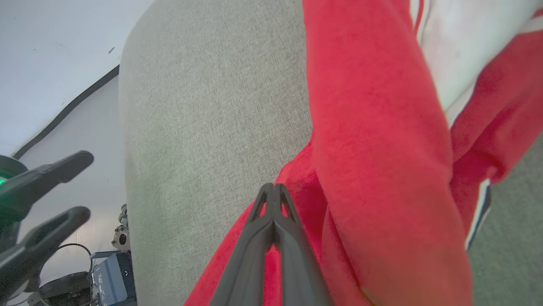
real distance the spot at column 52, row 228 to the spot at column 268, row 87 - 148 millimeters.
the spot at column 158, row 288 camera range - 168 millimeters.
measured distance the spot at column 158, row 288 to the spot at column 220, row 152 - 124 millimeters.
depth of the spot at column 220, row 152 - 163 millimeters.
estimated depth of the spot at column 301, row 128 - 142 millimeters.
